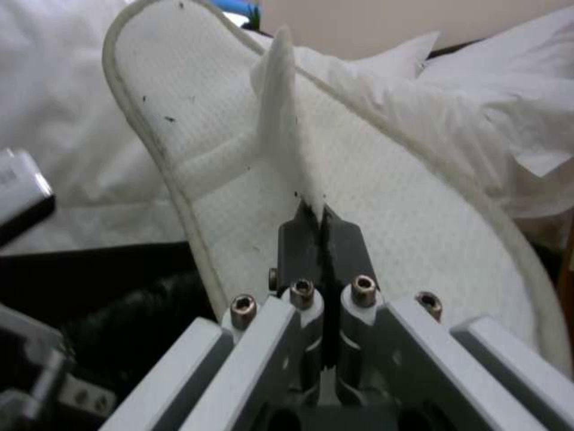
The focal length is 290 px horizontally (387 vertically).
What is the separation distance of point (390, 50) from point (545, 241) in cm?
108.1

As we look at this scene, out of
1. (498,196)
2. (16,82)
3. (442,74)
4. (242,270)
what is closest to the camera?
(242,270)

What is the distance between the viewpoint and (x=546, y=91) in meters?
0.581

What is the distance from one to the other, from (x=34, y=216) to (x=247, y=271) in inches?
5.00

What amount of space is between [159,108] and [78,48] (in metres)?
0.219

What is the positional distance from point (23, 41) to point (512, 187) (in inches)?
31.27

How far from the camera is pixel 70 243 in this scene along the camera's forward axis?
0.327 m

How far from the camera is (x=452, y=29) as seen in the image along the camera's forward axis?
132.3 cm

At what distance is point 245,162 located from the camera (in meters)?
0.172

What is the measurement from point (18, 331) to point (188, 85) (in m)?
0.134

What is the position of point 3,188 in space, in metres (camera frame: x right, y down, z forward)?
(-0.153, -0.011, 0.155)

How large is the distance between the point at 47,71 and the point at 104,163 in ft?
0.283

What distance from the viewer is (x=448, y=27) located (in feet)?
4.396

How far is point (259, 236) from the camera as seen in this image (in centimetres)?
15.3

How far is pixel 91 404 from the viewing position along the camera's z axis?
15.9 cm

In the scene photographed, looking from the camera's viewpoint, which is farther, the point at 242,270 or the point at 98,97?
the point at 98,97

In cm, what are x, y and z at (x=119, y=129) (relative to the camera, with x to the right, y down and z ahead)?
(-19.2, -7.5, 32.9)

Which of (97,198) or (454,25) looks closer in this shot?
(97,198)

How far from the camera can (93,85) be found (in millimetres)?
321

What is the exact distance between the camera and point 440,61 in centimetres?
128.4

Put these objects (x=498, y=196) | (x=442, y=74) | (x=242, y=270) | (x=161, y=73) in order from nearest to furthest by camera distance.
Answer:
(x=242, y=270), (x=161, y=73), (x=498, y=196), (x=442, y=74)

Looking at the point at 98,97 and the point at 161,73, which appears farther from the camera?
the point at 98,97

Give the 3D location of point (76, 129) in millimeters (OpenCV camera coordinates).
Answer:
(-231, -72, 314)
